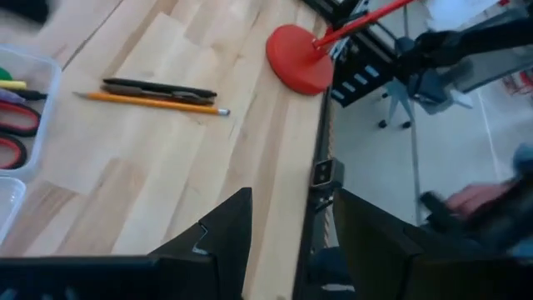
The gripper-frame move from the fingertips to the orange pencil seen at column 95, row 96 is 8.4 inches left, 0.4 inches up and 8.6 inches forward.
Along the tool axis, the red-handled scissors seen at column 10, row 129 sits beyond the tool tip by 5.9 inches.
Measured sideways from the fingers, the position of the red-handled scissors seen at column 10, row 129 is 10.1 inches left.
